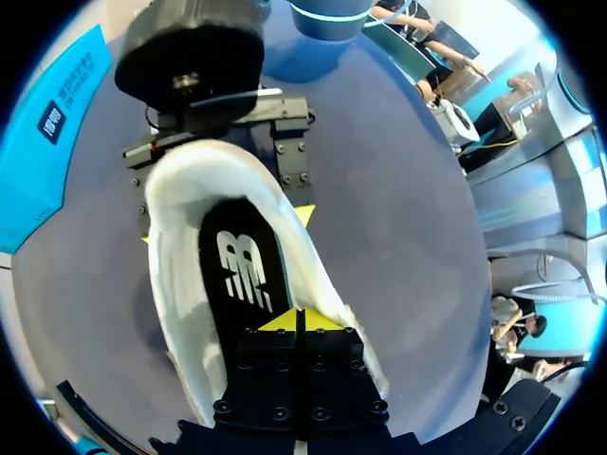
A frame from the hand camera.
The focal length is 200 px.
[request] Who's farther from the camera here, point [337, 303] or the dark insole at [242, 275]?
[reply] the dark insole at [242, 275]
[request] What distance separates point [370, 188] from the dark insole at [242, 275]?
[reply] roughly 16.2 cm
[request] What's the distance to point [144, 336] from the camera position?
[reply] roughly 12.6 cm
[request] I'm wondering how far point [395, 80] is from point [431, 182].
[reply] roughly 24.0 cm
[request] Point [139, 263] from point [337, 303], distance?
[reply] roughly 17.3 cm
